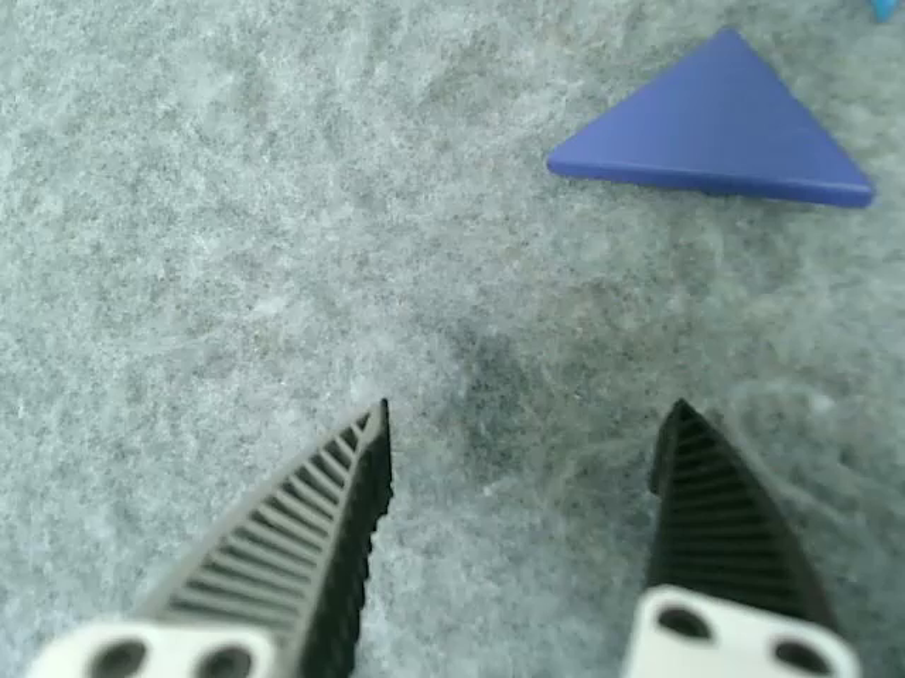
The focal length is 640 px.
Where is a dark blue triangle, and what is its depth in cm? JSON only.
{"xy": [721, 119], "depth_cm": 12.6}
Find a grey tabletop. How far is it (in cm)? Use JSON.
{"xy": [212, 212], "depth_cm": 17.1}
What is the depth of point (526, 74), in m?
0.149
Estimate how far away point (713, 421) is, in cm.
12.8
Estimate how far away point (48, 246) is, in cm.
18.6
